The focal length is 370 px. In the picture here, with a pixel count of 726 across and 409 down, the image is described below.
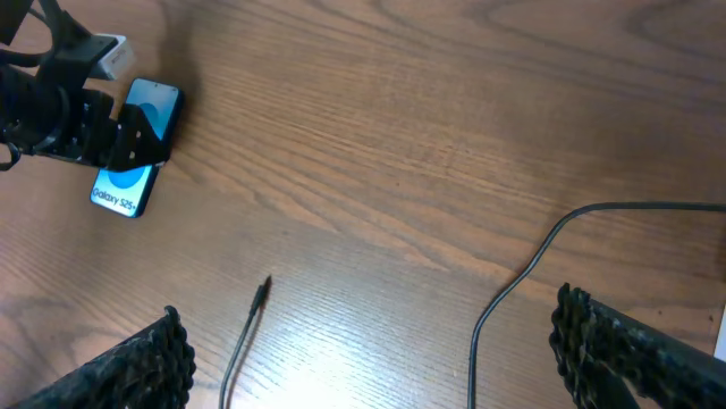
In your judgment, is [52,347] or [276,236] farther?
[52,347]

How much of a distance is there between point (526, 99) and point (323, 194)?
0.680 feet

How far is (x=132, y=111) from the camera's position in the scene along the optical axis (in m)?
0.34

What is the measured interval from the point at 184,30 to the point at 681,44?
1.643 ft

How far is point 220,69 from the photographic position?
0.41 meters

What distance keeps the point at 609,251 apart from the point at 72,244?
56.0cm

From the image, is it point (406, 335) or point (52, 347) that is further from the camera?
point (52, 347)

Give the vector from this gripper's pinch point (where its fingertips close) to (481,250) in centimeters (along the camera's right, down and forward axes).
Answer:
(10.7, 0.7, 22.7)

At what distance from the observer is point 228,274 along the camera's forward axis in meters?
0.38

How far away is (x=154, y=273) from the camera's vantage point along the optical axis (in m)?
0.40

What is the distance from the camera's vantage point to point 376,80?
368 mm

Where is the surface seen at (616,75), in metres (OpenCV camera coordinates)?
(0.222, -0.110, 0.315)

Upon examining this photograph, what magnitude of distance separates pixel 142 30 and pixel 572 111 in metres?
0.49

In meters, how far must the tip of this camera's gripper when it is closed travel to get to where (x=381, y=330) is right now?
0.25

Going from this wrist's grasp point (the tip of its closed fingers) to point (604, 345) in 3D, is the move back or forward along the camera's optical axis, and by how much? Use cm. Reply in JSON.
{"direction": "back", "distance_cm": 2.1}

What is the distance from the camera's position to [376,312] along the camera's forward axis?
0.34 meters

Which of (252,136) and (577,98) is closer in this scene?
(577,98)

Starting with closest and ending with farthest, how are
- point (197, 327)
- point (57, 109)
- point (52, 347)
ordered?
1. point (57, 109)
2. point (197, 327)
3. point (52, 347)

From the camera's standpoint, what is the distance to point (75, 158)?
1.041 ft

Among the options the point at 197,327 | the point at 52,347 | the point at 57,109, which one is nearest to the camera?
the point at 57,109

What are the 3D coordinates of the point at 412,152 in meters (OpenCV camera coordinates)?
(0.050, -0.047, 0.348)

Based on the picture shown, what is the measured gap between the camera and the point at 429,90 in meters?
0.35

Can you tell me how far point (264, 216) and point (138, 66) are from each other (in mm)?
257

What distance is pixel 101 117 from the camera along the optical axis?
0.32 m

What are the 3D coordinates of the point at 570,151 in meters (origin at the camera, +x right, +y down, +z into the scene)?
(0.182, -0.044, 0.316)

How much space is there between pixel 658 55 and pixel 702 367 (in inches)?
13.93

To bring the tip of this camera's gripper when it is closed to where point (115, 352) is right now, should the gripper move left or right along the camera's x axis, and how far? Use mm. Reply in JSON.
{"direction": "left", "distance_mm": 49}
